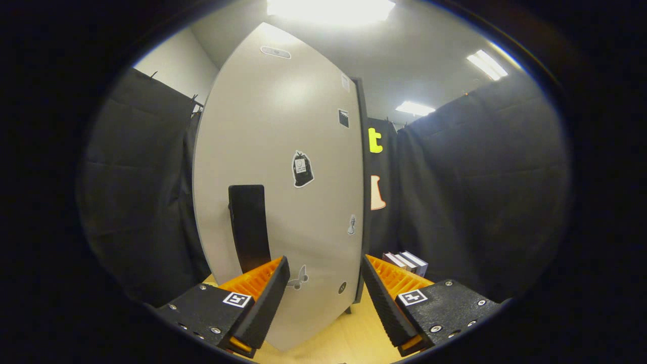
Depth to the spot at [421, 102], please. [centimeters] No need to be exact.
241 centimeters
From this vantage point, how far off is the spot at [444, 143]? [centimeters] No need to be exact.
93 centimeters
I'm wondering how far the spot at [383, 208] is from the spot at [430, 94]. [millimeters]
2583 millimeters
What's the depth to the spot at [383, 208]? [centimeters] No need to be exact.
130 centimeters
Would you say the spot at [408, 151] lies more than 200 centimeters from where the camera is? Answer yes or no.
no
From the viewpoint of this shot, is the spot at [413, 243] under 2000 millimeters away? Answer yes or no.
yes
